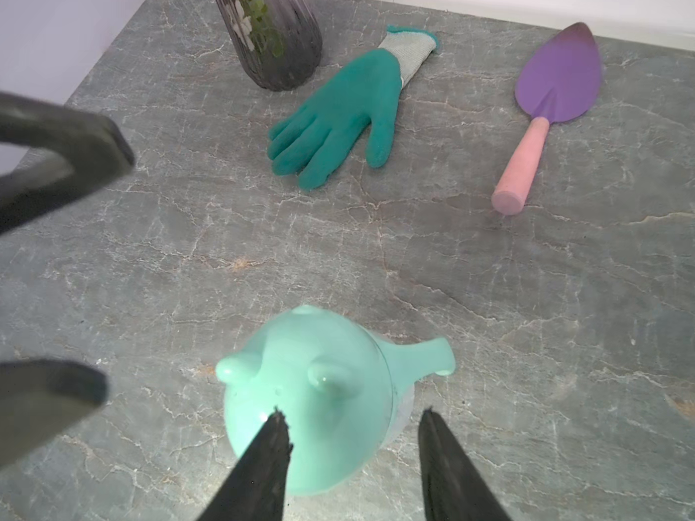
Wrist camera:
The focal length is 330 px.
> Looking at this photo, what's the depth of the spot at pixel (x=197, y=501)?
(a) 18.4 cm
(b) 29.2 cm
b
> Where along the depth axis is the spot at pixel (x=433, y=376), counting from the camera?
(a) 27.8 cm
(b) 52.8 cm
a
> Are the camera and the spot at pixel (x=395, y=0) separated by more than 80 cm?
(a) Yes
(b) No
b
